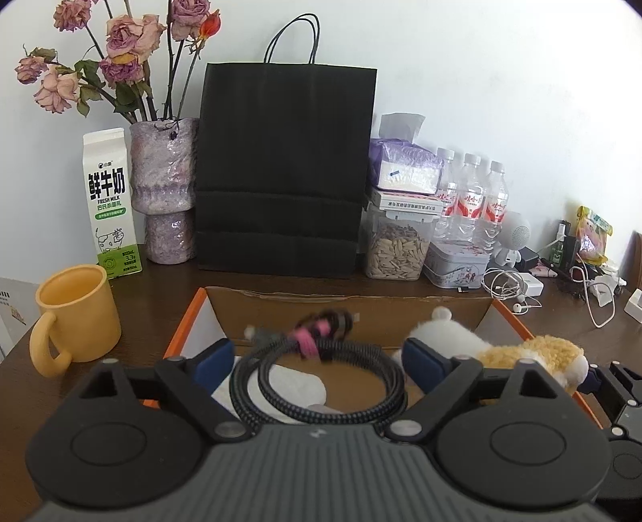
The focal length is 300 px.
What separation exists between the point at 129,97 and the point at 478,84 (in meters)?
0.626

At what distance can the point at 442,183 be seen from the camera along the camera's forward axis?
1.638 feet

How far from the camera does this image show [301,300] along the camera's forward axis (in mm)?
293

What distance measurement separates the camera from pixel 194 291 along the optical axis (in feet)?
1.325

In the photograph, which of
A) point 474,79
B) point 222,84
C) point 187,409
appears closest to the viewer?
point 187,409

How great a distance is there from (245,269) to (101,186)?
0.267m

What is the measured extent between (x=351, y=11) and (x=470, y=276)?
525mm

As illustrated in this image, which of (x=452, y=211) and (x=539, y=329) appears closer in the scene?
(x=539, y=329)

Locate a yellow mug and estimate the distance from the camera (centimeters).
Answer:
[76,313], 22.2 centimeters

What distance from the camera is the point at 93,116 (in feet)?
1.412

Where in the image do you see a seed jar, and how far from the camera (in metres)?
(397, 245), 0.460 metres

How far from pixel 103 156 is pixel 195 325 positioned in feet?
1.010

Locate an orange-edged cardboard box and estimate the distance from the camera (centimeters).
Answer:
(349, 301), 29.7 centimeters

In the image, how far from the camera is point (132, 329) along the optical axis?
309mm

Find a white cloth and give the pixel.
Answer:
(289, 385)

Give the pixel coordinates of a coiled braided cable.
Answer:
[321, 385]

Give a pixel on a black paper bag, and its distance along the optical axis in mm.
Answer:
(285, 169), 414 mm

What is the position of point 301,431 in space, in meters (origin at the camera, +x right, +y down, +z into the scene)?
(-0.004, 0.035, 0.058)

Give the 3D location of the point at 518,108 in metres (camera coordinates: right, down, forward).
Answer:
(0.427, -0.342, 0.469)

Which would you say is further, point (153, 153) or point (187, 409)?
point (153, 153)

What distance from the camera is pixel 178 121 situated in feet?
1.207

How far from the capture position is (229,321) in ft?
0.982

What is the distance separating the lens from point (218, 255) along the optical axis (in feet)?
1.511
